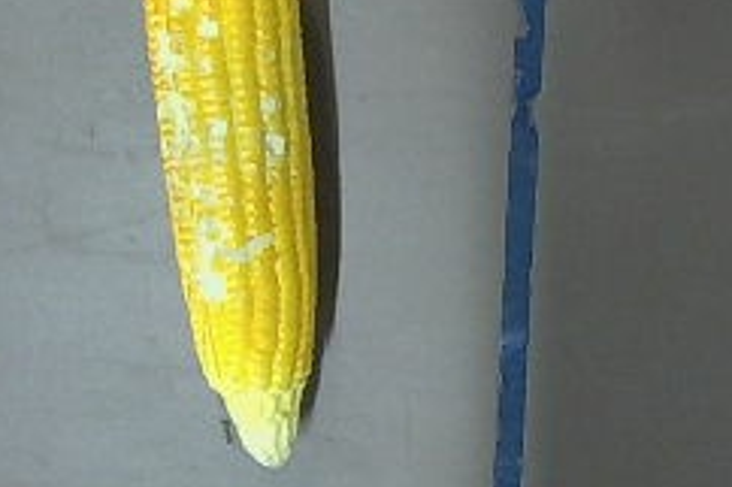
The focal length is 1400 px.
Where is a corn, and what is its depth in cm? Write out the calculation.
Location: (222, 4)
Edge pixels: (170, 205), (312, 190)
Apparent size = √((312 − 170)² + (205 − 190)²) = 143 px
True size ≈ 4.6 cm
Distance from the camera = focal length × true size / apparent size = 1400 × 4.6 / 143 = 45.0 cm
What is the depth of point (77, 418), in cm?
50.9
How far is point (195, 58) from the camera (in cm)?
43.5
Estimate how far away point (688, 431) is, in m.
0.51
